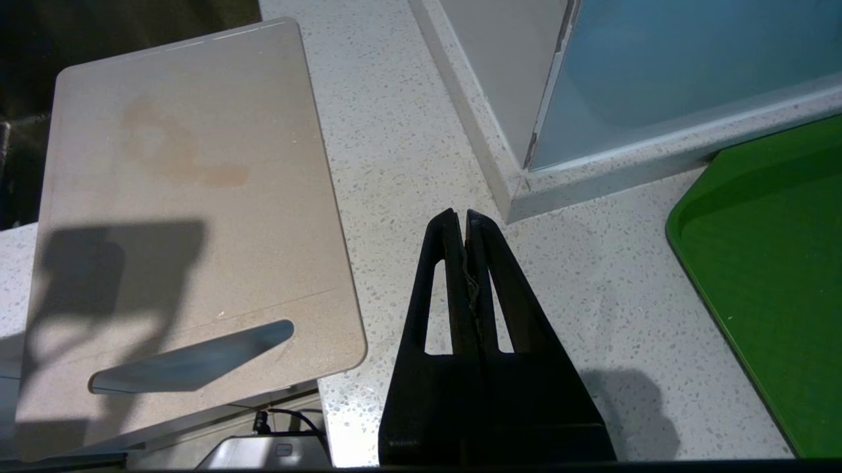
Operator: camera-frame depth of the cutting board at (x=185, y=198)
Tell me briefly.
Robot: Maybe 39.7 centimetres.
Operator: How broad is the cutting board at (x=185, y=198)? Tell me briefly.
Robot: About 27.4 centimetres.
